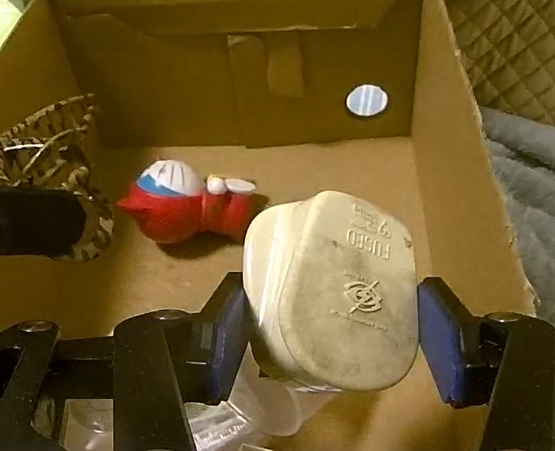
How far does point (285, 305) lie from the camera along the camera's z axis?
0.123m

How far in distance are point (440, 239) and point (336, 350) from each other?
18.7 cm

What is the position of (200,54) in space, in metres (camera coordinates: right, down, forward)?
(-0.045, -0.095, 0.332)

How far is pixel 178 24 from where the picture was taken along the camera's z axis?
315 millimetres

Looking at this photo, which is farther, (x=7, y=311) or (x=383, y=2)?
(x=383, y=2)

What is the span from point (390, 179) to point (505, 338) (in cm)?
27.2

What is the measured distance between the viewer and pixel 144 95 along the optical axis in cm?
35.8

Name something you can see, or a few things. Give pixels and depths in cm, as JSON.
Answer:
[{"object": "grey plug", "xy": [337, 289], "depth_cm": 13.0}]

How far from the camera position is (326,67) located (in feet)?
1.103

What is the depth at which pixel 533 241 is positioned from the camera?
0.580 m

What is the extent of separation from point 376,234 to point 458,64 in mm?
119

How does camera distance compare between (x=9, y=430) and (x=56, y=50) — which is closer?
(x=9, y=430)

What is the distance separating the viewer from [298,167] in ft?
1.229

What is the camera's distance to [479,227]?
0.210 meters

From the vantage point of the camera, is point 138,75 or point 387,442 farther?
point 138,75

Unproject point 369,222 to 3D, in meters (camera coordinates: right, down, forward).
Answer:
(0.021, -0.001, 0.141)

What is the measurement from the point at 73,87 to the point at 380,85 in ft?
0.607

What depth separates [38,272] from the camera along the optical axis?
302 millimetres
